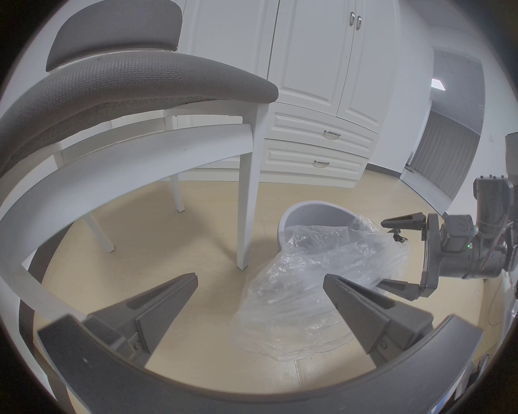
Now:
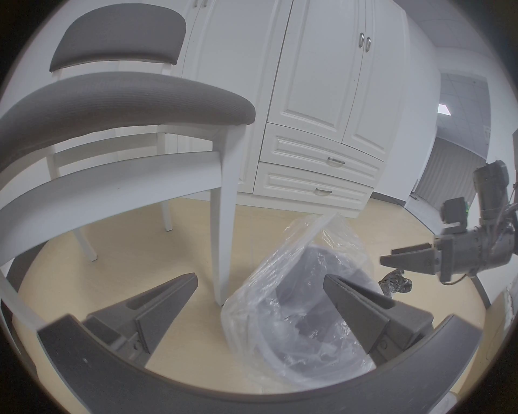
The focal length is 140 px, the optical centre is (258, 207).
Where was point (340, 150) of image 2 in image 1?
[335, 123]
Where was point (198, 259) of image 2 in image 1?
[214, 233]
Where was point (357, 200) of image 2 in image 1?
[353, 170]
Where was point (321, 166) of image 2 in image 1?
[318, 139]
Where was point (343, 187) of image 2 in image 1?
[340, 159]
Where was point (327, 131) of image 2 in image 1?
[322, 105]
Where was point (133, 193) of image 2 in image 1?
[195, 154]
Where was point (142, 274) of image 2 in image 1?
[163, 254]
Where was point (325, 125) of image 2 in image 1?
[320, 100]
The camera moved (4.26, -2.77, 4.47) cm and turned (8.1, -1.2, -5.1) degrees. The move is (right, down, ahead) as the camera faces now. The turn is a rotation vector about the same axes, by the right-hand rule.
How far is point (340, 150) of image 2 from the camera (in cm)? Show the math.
In image 1: (335, 123)
Lens distortion: too large to triangulate
Depth by eye ≈ 63.0 cm
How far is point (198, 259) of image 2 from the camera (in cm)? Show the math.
In image 1: (214, 233)
Lens distortion: too large to triangulate
Depth by eye ≈ 44.1 cm
